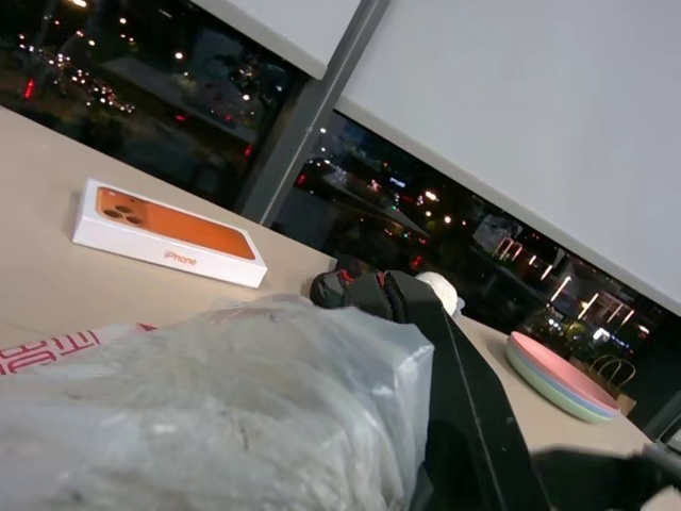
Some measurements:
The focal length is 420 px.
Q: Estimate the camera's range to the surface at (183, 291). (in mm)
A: About 373 mm
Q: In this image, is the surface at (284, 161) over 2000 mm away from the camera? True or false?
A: False
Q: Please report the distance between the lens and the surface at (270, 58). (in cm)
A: About 79 cm
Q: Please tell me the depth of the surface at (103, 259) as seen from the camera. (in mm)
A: About 351 mm
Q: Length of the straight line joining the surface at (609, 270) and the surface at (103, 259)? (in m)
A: About 1.08 m
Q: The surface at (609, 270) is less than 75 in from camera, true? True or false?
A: True
